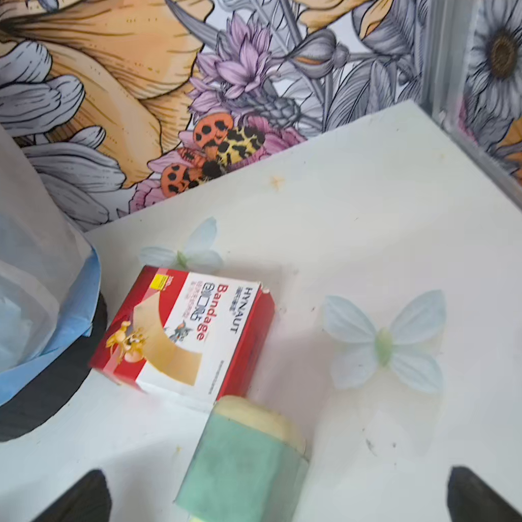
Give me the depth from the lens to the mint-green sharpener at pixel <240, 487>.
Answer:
182mm
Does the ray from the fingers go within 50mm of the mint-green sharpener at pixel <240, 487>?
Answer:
no
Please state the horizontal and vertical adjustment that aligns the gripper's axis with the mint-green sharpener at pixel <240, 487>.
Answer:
20mm to the left / 82mm down
